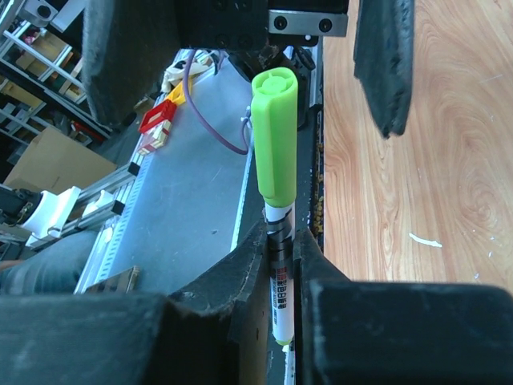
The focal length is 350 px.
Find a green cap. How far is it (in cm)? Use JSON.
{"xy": [276, 83], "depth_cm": 8.7}
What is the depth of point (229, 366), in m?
0.062
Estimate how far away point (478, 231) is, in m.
0.295
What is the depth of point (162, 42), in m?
0.123
